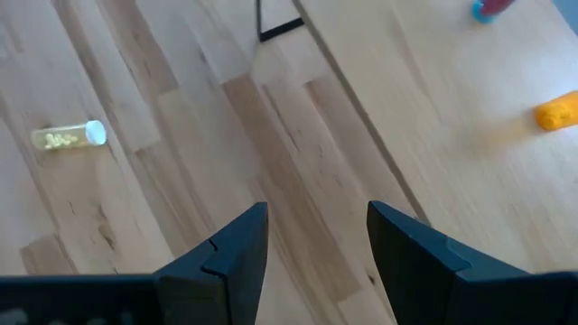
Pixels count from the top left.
Operator: Align with the orange bottle at pixel [554, 113]: left or right? Answer in a sentence.
Robot: To line up with the orange bottle at pixel [554, 113], the gripper must shift right.
Operator: What side-to-side motion aligns the claw with the white cap at pixel [95, 134]? (in inches) Answer in a sentence.
Robot: The off-center distance of the white cap at pixel [95, 134] from the gripper centerline is 8.9 inches to the left.
Operator: Up or down relative to the camera picture to get the arm pointing at the orange bottle at pixel [554, 113]? Answer in a sentence.
Robot: In the wrist camera frame, the gripper points at the orange bottle at pixel [554, 113] by going up.
Operator: Along the gripper's pointing direction, how far is the fingertip plane from the white cap at pixel [95, 134]? (in inches) Answer in a sentence.
Robot: Depth-wise, along the approach, the white cap at pixel [95, 134] lies in front of the fingers by 8.1 inches.
